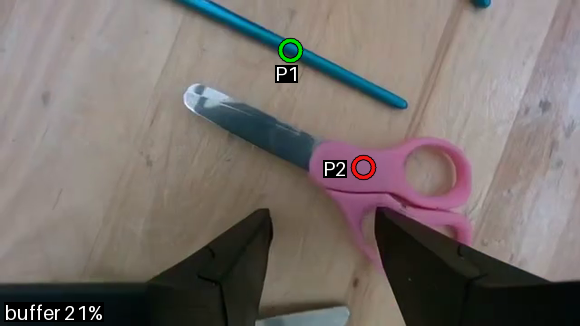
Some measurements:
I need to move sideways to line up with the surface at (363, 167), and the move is 0.6 inches right.
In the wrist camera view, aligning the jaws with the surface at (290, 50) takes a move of 0.4 inches left and 2.3 inches up.
